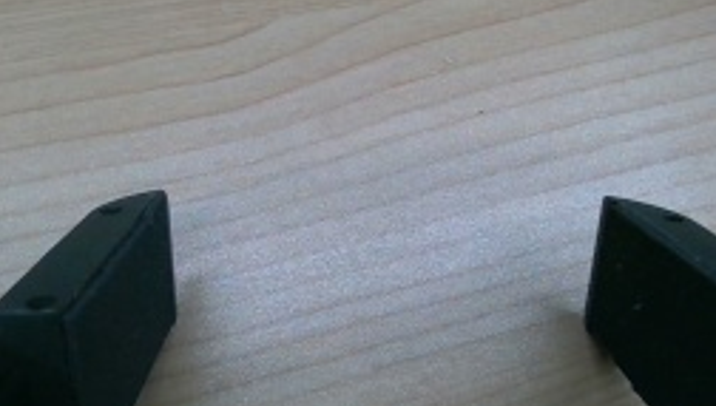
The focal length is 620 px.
Comparing point (339,123) with point (620,316), the nearer to the camera is point (620,316).
The picture puts point (186,146) at a depth of 0.13 metres.
The estimated depth of point (49,180) from the camera is 0.12 metres.
Relative to the camera, point (677,154) sits at a depth of 0.13 metres.
The z-distance from the camera to point (126,188) is 0.12 metres.
Point (194,285) lies at roughly 0.11 metres from the camera.
